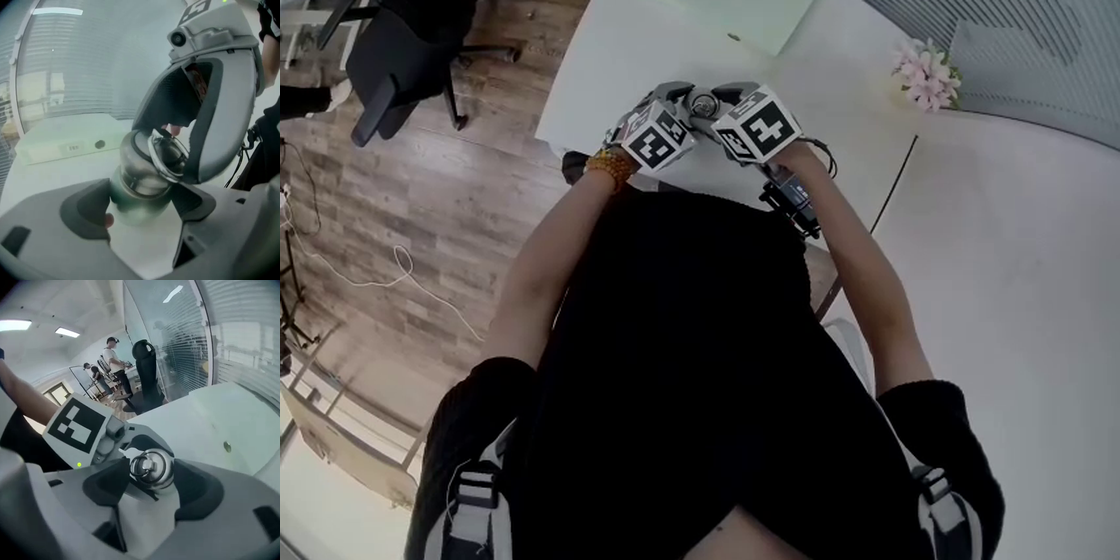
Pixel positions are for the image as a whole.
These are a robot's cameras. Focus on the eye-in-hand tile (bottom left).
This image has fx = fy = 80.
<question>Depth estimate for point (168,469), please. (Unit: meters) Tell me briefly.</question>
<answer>Point (168,469) sits 0.085 meters from the camera.</answer>
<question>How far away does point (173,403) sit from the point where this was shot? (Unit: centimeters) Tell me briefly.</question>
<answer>The distance between the lens and point (173,403) is 35.6 centimeters.</answer>
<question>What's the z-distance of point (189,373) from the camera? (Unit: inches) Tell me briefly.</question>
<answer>The estimated depth of point (189,373) from the camera is 22.4 inches.</answer>
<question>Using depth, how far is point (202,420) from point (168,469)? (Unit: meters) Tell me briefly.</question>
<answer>In the real scene, point (202,420) and point (168,469) are separated by 0.241 meters, point to point.</answer>
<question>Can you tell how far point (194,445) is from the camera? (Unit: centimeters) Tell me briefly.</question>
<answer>In this image, the depth of point (194,445) is roughly 20.0 centimeters.</answer>
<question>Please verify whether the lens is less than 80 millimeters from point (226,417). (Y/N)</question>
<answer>N</answer>
